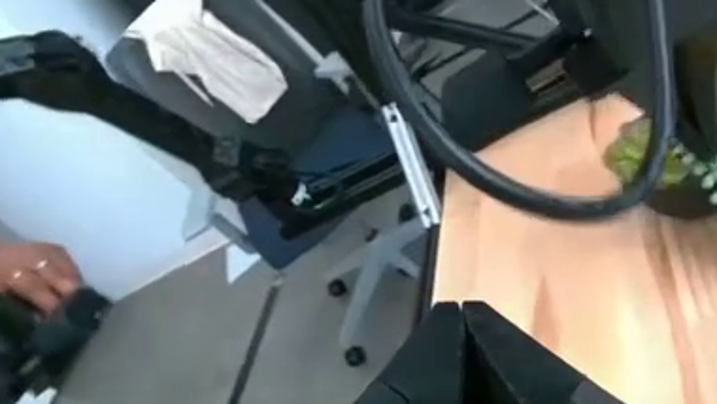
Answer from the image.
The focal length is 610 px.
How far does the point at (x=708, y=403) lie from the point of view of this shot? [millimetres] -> about 364 millimetres
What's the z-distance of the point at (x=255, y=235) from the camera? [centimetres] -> about 179.0 centimetres
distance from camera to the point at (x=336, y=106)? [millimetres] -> about 2082 millimetres
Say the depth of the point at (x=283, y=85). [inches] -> about 78.9 inches
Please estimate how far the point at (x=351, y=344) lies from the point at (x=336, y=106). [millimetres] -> about 806 millimetres
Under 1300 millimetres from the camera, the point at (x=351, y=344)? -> no
